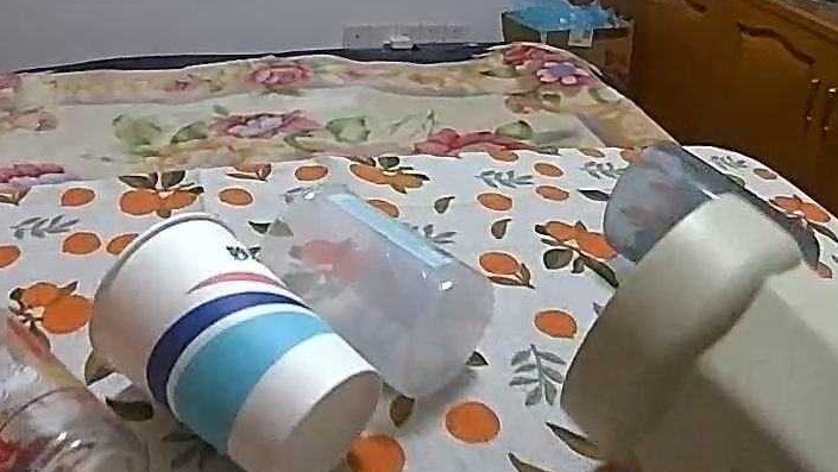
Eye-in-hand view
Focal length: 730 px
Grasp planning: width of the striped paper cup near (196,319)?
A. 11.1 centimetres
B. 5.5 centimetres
B
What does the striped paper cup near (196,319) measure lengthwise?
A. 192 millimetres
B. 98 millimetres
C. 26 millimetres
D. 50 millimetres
B
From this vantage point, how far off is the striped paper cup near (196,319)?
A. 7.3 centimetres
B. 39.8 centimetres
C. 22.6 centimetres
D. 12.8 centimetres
C
